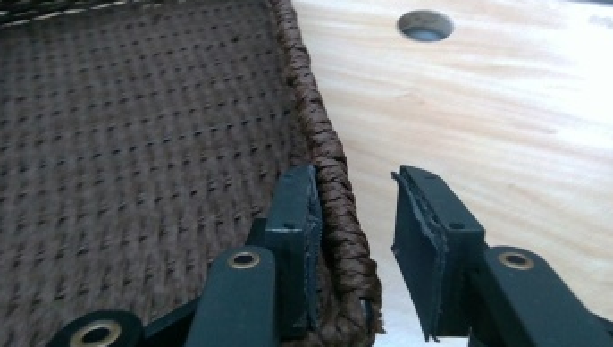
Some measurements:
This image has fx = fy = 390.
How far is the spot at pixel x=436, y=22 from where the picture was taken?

34.6 centimeters

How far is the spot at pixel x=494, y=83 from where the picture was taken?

29.4 centimeters

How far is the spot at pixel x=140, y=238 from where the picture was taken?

22.5 centimeters

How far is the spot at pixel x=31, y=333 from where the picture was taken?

19.6 centimeters

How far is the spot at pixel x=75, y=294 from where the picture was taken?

20.7 centimeters

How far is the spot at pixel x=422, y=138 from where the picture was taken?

26.6 centimeters

